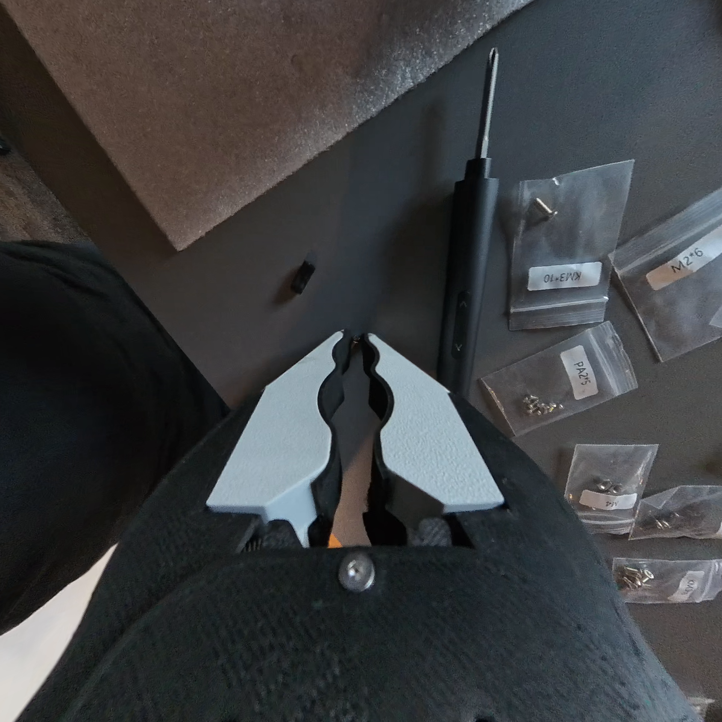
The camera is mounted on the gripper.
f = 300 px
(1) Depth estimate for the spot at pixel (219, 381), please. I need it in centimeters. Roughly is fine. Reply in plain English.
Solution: The spot at pixel (219, 381) sits 17 centimeters from the camera.
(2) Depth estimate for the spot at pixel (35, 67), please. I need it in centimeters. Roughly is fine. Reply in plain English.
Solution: The spot at pixel (35, 67) sits 12 centimeters from the camera.
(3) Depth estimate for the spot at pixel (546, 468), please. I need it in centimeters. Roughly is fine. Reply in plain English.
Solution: The spot at pixel (546, 468) sits 17 centimeters from the camera.
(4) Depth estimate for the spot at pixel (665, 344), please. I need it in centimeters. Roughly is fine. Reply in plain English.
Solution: The spot at pixel (665, 344) sits 14 centimeters from the camera.
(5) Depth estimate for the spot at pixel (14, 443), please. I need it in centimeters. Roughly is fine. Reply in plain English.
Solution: The spot at pixel (14, 443) sits 19 centimeters from the camera.
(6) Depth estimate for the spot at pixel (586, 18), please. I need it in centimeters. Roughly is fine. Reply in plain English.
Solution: The spot at pixel (586, 18) sits 10 centimeters from the camera.
